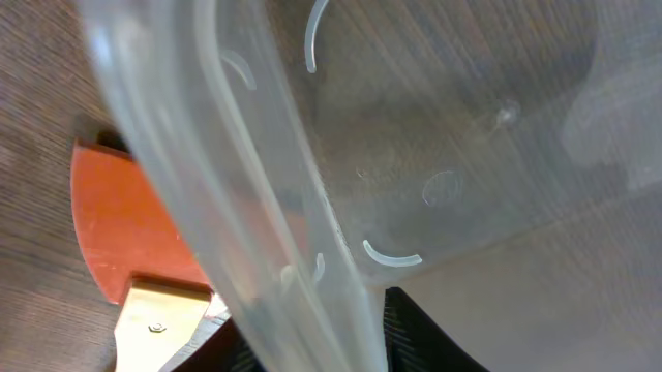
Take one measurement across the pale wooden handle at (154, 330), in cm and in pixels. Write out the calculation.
Actual size ≈ 3.2 cm
Edge pixels: (117, 325), (190, 336)
Size in the image = √((190 - 117)² + (336 - 325)²) = 74 px
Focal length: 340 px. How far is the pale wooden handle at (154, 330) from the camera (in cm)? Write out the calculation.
Depth = focal length · actual size / size in the image = 340 · 3.2 / 74 = 14.7 cm
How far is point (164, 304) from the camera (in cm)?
14.7
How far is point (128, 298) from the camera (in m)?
0.141
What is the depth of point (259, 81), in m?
0.120
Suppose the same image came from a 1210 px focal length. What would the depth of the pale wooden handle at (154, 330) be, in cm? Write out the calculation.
Depth = focal length · actual size / size in the image = 1210 · 3.2 / 74 = 52.3 cm
